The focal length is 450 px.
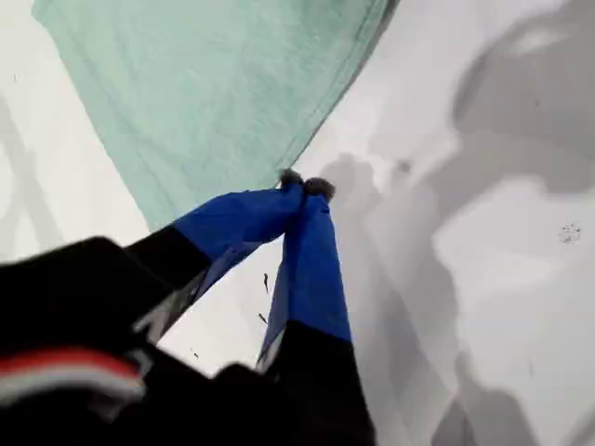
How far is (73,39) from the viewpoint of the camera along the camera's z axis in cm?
29.5
